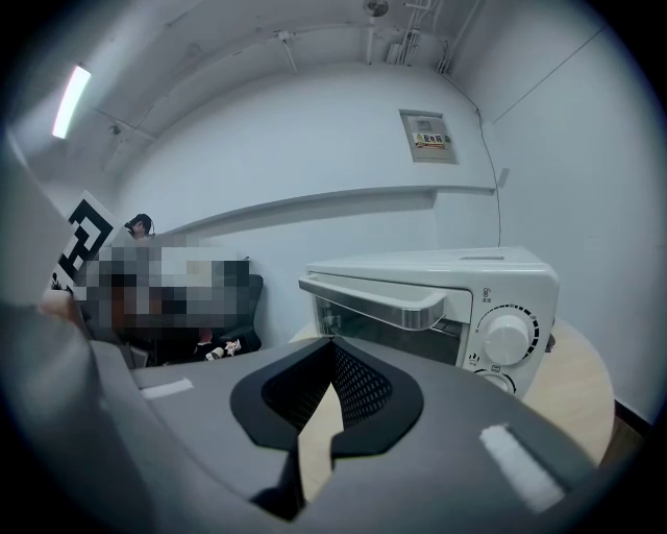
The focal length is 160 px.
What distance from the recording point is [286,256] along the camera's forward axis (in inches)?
49.99

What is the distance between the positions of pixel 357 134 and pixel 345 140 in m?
0.118

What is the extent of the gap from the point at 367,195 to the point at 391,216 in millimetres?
255

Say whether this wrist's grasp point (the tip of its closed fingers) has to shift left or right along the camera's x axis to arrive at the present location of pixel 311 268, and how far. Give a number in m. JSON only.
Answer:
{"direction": "left", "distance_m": 0.048}

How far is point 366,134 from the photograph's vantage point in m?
1.027

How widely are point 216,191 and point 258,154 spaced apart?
0.503 m

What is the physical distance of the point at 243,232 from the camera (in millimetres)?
1274

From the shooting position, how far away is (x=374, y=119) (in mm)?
1010

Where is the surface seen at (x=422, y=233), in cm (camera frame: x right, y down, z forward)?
(72.6, -24.1, 118.9)

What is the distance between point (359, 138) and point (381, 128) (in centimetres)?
22.0

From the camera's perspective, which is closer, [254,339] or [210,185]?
[254,339]

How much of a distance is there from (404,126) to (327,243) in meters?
1.199

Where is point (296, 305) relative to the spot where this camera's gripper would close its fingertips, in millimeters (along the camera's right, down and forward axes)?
(-319, 314, 1194)

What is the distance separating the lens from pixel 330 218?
1226 mm

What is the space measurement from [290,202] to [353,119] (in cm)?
87.9

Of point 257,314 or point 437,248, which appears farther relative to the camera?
point 257,314

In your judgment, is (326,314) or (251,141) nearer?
(326,314)

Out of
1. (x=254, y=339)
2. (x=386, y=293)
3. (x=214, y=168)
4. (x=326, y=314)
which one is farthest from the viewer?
(x=214, y=168)

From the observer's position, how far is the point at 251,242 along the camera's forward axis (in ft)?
4.188

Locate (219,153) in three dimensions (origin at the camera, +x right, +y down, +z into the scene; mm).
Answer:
(-1094, -1030, 1116)

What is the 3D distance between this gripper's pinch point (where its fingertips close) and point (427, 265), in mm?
124

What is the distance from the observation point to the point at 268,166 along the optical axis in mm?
1095

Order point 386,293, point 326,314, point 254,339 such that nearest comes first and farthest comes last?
point 386,293 → point 326,314 → point 254,339

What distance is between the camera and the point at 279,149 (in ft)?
3.541

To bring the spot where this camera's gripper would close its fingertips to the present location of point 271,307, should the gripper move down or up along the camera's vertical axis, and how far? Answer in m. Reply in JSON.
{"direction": "down", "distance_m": 0.346}

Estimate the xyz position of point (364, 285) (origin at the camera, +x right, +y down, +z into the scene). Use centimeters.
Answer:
(4.2, 3.3, 22.1)

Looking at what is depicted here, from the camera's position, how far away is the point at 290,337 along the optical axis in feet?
4.378
